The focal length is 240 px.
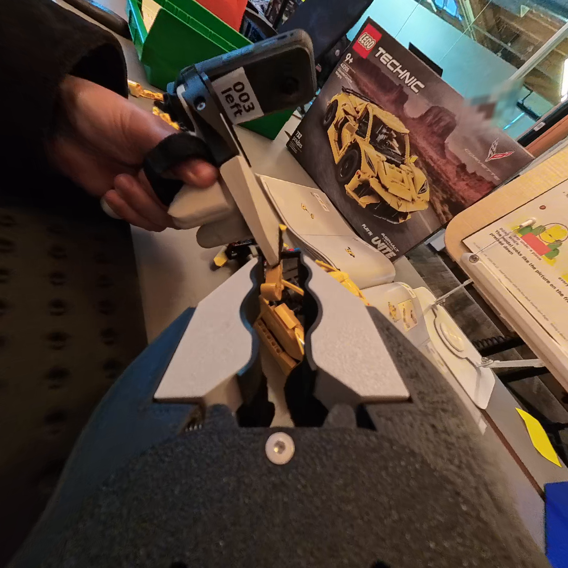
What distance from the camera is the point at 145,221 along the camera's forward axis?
189 mm

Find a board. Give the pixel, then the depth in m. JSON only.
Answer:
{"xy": [522, 261], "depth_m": 0.339}

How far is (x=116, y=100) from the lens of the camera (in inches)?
6.02

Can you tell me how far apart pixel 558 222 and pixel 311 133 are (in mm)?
456

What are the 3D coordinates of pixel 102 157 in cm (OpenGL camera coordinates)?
(-13.2, 9.2, -17.4)

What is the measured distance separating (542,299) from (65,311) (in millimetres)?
514

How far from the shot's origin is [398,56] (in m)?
0.417

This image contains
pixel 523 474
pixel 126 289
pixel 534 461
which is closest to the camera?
pixel 126 289

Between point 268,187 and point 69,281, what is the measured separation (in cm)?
32.0

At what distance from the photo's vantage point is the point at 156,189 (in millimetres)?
150

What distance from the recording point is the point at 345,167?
1.670ft

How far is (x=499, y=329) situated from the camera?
2.963 meters

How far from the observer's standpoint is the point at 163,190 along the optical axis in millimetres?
151

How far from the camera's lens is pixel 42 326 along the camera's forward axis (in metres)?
0.133

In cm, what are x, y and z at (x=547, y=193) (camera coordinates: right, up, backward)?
(37.5, 12.9, -34.0)

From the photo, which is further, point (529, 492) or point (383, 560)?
point (529, 492)

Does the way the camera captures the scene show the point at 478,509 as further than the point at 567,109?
No

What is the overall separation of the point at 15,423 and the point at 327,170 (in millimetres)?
574
